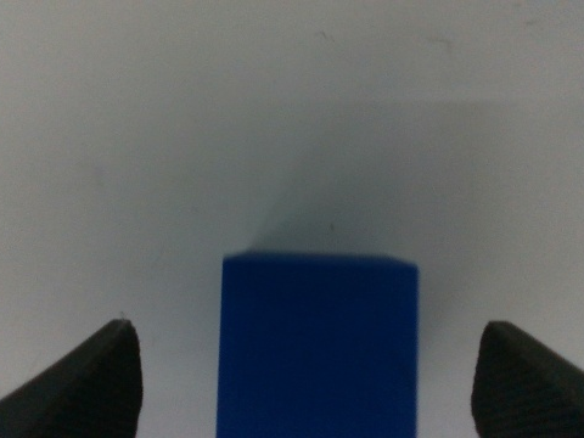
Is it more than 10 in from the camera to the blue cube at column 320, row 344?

No.

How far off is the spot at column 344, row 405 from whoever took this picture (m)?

Approximately 0.132 m.

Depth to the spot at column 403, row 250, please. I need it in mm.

183 mm from the camera.

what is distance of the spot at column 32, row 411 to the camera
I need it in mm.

79 mm or so.

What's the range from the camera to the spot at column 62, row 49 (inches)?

7.4 in.

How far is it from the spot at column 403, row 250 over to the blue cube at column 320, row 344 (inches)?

Best guess: 2.4 in.

